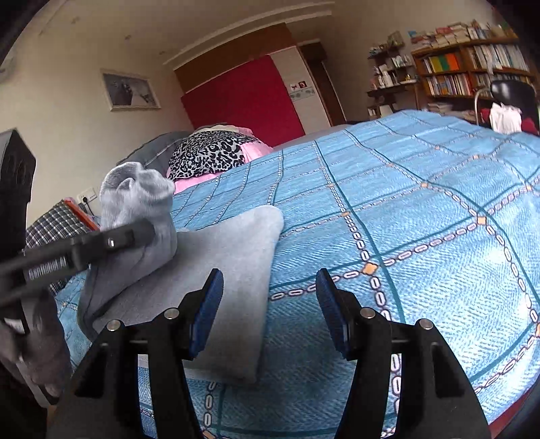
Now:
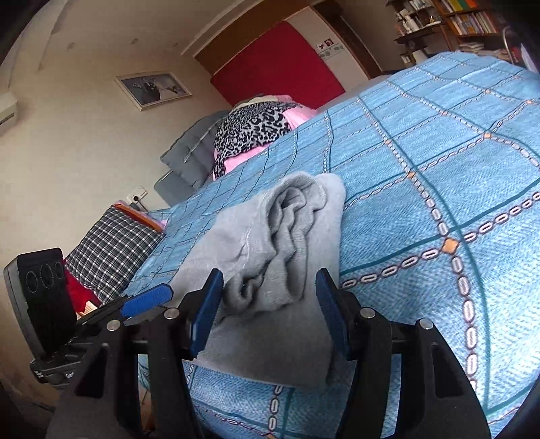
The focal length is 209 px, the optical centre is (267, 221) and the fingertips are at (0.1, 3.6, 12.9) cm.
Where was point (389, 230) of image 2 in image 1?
[317, 255]
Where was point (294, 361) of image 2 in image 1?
[230, 358]
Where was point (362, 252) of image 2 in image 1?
[291, 272]
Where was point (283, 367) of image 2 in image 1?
[221, 363]
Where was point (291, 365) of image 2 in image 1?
[227, 361]
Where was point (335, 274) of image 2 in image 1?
[266, 287]
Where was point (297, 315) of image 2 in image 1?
[230, 317]
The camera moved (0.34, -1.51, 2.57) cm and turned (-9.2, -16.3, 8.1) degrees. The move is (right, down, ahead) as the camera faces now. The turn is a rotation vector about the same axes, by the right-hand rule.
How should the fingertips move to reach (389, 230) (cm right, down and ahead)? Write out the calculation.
Same point in image 1: (317, 255)
Lens distortion: significant, but it mostly cancels in the depth
Corrected for the turn = (317, 255) rotated by (9.2, 16.3, -8.1) degrees = (388, 210)
Shift in y = 210 - 230 = -20 px
Pixels from centre = 210 - 221 = -11 px
Depth = (focal length * move down - pixels from centre * move ahead) / shift = (209 * (-1.51) - (-11) * 2.57) / (-20) = (-315.59 - (-28.27)) / (-20) = -287.32 / (-20) = 14.4 cm
Right of the camera ~ 9.6 cm
Down from the camera ~ 0.8 cm
Offset = (right, down, depth) - fingertips = (9.6, 0.8, 14.4) - (0.1, 3.6, 12.9) = (9.5, -2.8, 1.5) cm
Between the fingers? no
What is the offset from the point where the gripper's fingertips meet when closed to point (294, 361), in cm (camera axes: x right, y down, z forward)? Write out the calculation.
Same point in image 1: (230, 358)
Lens distortion: significant, but it mostly cancels in the depth
Corrected for the turn = (230, 358) rotated by (9.2, 16.3, -8.1) degrees = (306, 314)
Shift in y = 314 - 361 = -47 px
Pixels from centre = 314 - 221 = 93 px
Depth = (focal length * move down - pixels from centre * move ahead) / shift = (209 * (-1.51) - 93 * 2.57) / (-47) = (-315.59 - 239.01) / (-47) = -554.6 / (-47) = 11.8 cm
Right of the camera ~ 1.8 cm
Down from the camera ~ 9.6 cm
Offset = (right, down, depth) - fingertips = (1.8, 9.6, 11.8) - (0.1, 3.6, 12.9) = (1.7, 6.0, -1.1) cm
Between the fingers? no
